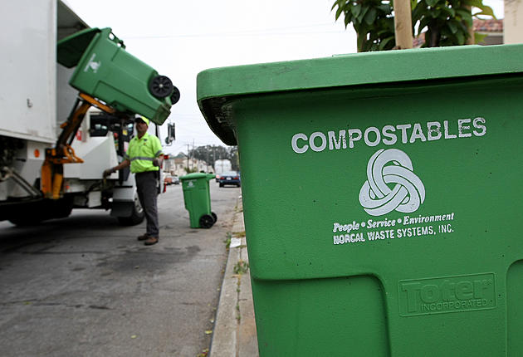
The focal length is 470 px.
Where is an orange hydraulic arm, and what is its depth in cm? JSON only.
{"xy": [65, 149], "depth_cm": 481.6}
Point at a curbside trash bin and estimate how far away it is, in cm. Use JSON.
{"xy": [115, 75], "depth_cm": 466.7}
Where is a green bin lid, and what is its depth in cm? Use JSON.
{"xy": [75, 46], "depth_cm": 490.3}
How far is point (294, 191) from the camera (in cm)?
190.7
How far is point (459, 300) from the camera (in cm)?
190.5
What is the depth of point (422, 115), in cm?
190.6
